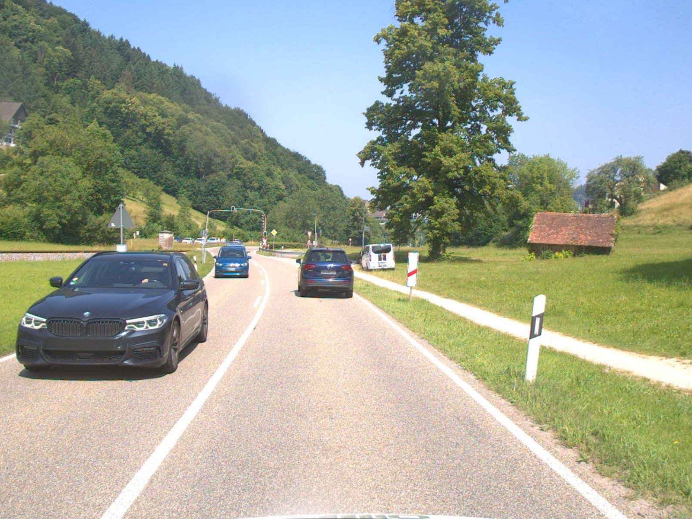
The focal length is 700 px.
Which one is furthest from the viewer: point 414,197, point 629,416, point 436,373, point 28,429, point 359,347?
point 414,197

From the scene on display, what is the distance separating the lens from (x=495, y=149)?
64005 mm

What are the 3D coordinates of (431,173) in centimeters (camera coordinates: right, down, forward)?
(750, -717, 6130)

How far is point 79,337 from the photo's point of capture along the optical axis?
28.8 feet

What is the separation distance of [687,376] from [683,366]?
1.19m

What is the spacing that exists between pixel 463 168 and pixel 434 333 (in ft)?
166

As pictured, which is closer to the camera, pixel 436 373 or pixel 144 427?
pixel 144 427

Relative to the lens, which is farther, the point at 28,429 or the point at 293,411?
the point at 293,411

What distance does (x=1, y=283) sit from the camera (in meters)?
33.1

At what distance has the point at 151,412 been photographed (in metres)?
6.74

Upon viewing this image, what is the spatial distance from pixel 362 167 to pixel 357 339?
54835mm

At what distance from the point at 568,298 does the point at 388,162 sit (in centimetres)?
4064

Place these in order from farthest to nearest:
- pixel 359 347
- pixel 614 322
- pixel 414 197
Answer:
pixel 414 197
pixel 614 322
pixel 359 347

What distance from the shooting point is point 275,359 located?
10.2 m

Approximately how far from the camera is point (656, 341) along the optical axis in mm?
13305

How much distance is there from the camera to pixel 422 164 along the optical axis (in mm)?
61857

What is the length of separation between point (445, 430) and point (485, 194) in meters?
64.1

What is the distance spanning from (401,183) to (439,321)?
45.9 m

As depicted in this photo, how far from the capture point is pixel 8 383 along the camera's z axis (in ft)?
26.1

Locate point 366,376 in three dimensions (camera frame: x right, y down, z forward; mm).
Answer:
(254, 1414, 8865)

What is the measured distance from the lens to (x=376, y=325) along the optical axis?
50.3 feet

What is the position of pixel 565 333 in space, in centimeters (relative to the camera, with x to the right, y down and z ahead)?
(470, 151, 1503)

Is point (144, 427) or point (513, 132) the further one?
point (513, 132)
